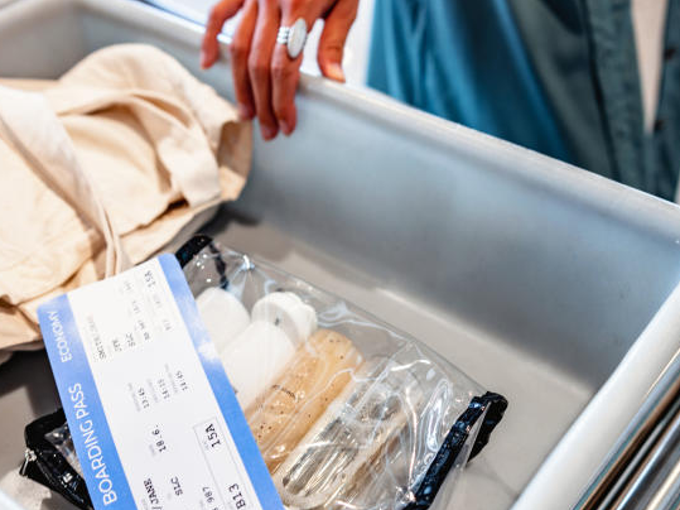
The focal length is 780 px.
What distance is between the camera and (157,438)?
15.2 inches

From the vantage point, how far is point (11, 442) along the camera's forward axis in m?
0.48

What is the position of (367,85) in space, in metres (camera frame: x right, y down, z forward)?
(0.04, -0.24, 1.11)

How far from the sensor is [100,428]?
393 mm

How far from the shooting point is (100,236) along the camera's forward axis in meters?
0.53

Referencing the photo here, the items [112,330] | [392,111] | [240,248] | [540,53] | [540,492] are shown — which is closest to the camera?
[540,492]

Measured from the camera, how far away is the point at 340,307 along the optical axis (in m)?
0.49

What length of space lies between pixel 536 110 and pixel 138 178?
48 cm

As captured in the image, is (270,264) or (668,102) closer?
(270,264)

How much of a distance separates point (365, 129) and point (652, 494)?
285 mm

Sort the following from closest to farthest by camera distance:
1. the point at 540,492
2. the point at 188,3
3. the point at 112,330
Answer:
the point at 540,492, the point at 112,330, the point at 188,3

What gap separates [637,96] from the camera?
0.84m

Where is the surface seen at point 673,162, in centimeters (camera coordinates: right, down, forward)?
(41, -11, 96)

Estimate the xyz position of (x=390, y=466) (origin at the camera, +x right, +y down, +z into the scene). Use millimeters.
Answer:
(26, 110, 406)

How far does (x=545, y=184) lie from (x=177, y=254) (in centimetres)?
24

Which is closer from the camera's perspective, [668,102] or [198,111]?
[198,111]

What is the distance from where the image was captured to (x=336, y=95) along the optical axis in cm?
54

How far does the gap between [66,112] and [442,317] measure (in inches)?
12.2

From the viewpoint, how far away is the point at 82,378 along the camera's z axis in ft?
1.36

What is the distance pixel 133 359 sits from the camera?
42 cm

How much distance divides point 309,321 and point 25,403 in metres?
0.19

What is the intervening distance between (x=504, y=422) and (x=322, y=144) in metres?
0.23

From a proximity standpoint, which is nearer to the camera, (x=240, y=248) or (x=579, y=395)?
(x=579, y=395)
